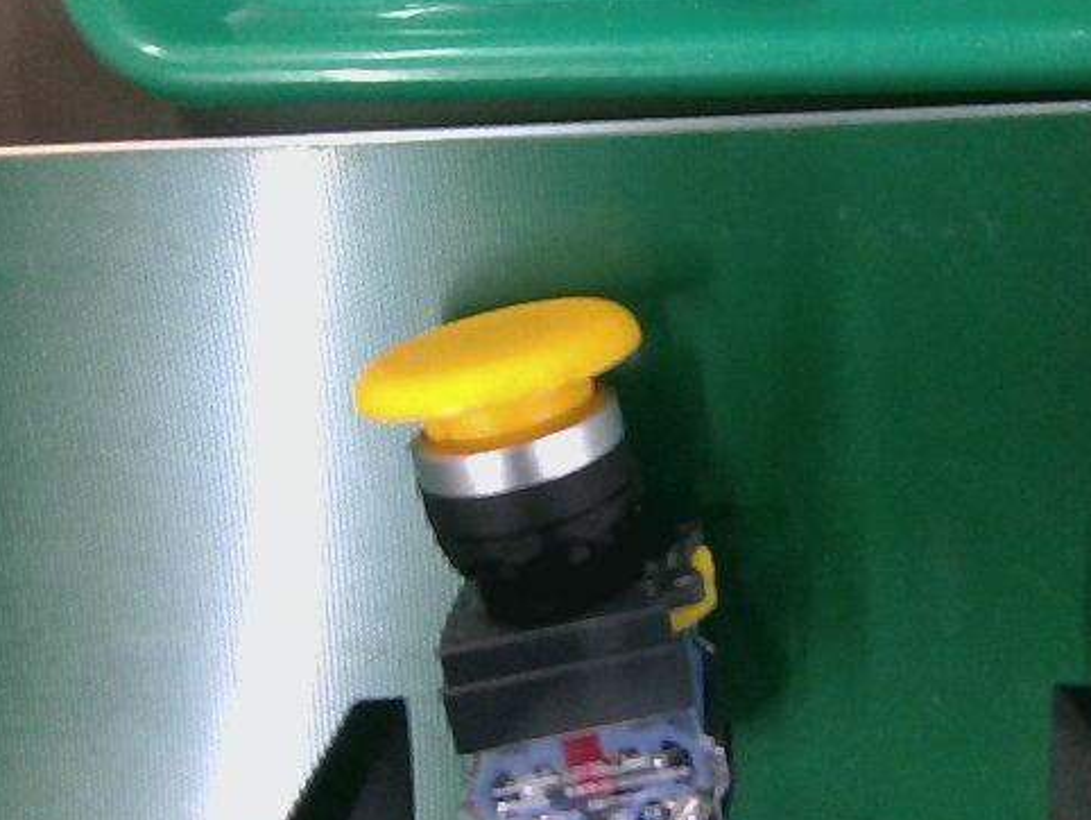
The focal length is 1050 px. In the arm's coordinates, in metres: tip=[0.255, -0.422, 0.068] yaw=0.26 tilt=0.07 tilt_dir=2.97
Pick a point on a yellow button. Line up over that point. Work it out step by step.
Yellow button: at (496, 379)
Spot straight below the gripper: (722, 714)
Offset right in the image ≈ -0.027 m
Offset up in the image ≈ 0.056 m
Image right, in the arm's axes = (cos(yaw), sin(yaw)) = (cos(0.26), sin(0.26)) = (0.966, 0.257)
Image up, in the arm's axes = (-sin(yaw), cos(yaw)) = (-0.257, 0.966)
Move = offset right * image right + offset up * image up = -0.027 * (0.966, 0.257) + 0.056 * (-0.257, 0.966) = (-0.040, 0.047) m
New position = tip + move = (0.255, -0.422) + (-0.040, 0.047) = (0.215, -0.375) m
Distance to move = sqrt((-0.040)^2 + 0.047^2) = 0.062 m
Lined up before moving (within 0.02 m)? 0.062 >= 0.02, so no
